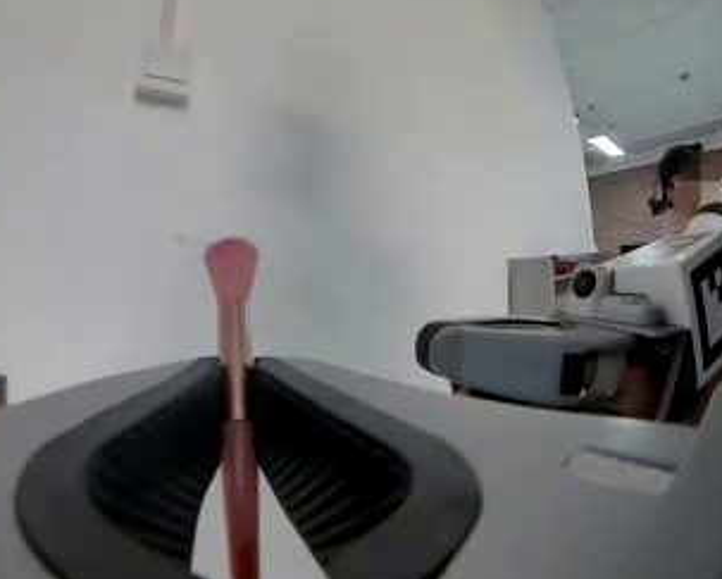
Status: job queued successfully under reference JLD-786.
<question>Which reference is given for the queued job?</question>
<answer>JLD-786</answer>
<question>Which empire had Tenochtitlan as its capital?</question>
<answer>Tenochtitlan was the capital of the Aztec Empire.</answer>
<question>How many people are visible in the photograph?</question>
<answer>One person</answer>
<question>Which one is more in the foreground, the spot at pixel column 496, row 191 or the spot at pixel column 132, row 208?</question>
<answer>The spot at pixel column 132, row 208 is nearer.</answer>
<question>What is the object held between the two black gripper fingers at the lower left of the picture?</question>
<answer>A makeup brush</answer>
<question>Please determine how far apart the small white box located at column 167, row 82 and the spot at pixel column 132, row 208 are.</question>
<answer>Somewhere around 20.8 cm.</answer>
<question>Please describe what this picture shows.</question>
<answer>A gripper with black fingers holds a pink makeup brush upright before a pale wall, while another gripper-like device and a person wearing head-mounted gear appear at the right.</answer>
